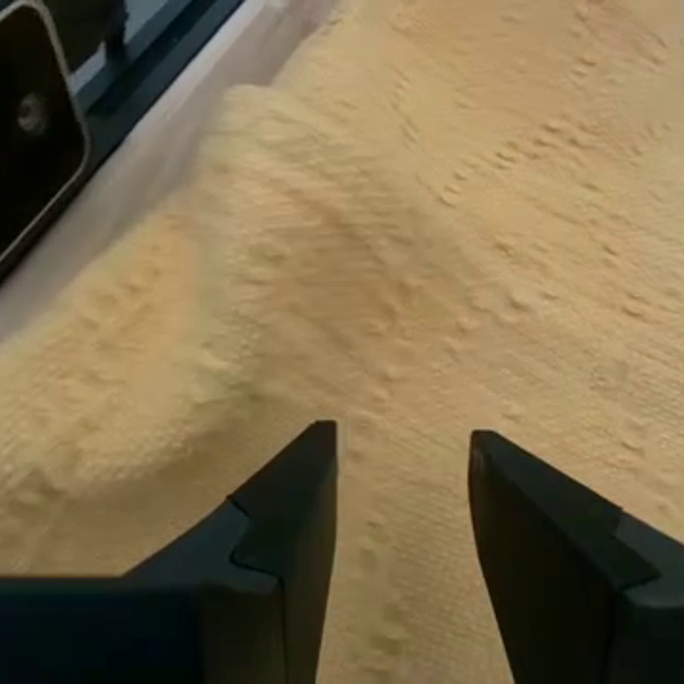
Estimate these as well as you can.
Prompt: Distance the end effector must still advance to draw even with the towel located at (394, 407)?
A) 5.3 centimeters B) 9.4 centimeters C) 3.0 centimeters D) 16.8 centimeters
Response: C)

